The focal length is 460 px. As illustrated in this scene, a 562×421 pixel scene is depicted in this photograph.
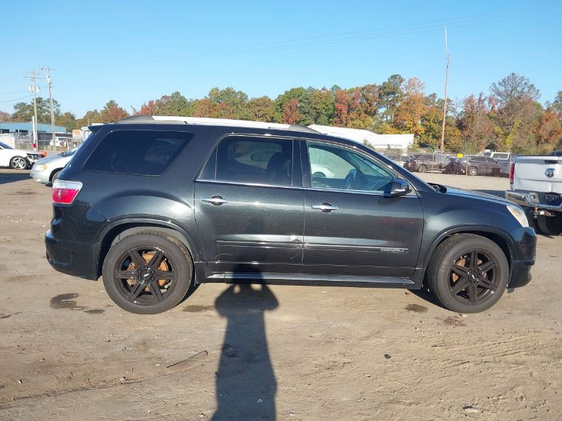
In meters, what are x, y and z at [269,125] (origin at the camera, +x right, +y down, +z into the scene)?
(-0.13, -0.97, 5.17)

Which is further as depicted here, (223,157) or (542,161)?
(542,161)

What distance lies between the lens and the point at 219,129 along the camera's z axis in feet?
15.5

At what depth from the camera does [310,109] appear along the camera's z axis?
64.5 m

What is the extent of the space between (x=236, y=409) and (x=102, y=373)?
1.15 meters

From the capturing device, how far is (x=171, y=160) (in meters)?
4.62

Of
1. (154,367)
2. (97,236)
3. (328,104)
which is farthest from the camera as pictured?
(328,104)

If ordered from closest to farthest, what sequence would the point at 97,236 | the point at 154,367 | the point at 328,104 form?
the point at 154,367 → the point at 97,236 → the point at 328,104

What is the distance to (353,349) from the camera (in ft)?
12.9

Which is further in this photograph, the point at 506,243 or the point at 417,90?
the point at 417,90

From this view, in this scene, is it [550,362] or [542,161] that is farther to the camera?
[542,161]

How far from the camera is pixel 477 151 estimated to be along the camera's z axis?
5651cm

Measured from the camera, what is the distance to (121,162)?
15.1 feet

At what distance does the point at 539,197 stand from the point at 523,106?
62.6 metres

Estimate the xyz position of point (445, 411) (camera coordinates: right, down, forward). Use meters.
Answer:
(1.11, 1.35, 3.04)

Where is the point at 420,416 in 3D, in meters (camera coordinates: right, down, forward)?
(0.92, 1.36, 2.98)

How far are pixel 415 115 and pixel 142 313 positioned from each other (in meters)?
63.2

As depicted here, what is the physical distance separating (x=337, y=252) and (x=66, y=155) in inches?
526

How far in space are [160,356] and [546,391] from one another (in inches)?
117

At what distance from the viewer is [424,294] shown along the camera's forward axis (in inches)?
216

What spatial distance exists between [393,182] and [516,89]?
74241 mm

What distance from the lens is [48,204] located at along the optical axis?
11.7 meters

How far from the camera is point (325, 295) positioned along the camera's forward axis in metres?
5.34
